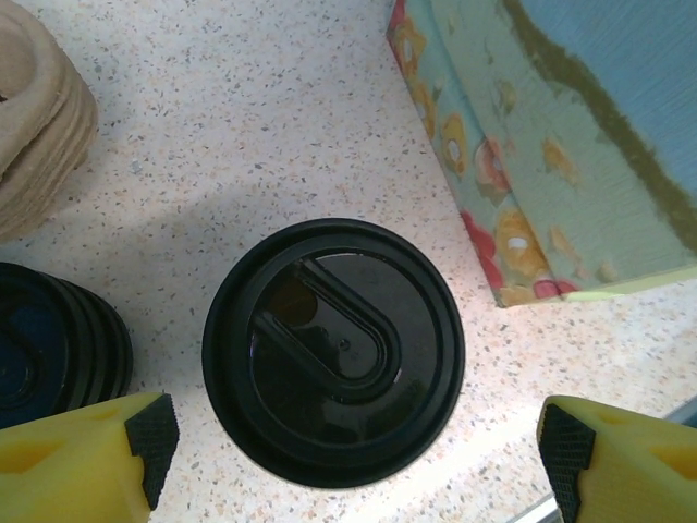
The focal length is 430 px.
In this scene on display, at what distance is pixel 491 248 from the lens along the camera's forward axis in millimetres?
254

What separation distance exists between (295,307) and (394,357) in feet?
0.115

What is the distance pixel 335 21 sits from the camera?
298 millimetres

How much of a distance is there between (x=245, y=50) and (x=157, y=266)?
15.5cm

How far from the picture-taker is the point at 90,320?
18.4cm

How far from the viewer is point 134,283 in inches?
9.45

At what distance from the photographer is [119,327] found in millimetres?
209

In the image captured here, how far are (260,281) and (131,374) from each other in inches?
4.83

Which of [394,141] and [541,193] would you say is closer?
[541,193]

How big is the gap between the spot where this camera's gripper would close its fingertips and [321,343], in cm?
4.2

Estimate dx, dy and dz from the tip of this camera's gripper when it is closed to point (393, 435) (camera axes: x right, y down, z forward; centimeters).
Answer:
(1.3, 1.9, 3.7)

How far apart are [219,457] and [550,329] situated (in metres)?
0.214

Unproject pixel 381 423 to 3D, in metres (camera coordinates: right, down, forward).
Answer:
(0.010, 0.050, 0.130)

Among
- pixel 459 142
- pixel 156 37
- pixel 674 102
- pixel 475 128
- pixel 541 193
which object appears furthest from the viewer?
pixel 156 37

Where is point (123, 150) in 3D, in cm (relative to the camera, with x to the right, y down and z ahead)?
(-13.7, -6.7, 25.6)

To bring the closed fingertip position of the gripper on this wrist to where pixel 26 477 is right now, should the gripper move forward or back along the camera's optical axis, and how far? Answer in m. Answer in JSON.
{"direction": "back", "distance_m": 0.034}

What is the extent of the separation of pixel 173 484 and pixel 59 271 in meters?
0.133

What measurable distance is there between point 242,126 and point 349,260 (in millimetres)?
171

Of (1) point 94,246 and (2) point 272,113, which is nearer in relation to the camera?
(1) point 94,246

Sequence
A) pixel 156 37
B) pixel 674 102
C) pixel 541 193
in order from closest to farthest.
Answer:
pixel 674 102 → pixel 541 193 → pixel 156 37

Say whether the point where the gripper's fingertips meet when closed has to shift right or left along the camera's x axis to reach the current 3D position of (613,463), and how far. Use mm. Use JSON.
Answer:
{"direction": "right", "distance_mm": 41}

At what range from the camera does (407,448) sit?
0.132 meters

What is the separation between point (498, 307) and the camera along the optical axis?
0.269 m

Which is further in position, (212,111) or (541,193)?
(212,111)

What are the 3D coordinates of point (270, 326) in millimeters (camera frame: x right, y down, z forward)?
(-24, 20, 133)

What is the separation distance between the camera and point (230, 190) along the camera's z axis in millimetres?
260

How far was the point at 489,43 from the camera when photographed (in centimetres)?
19.3
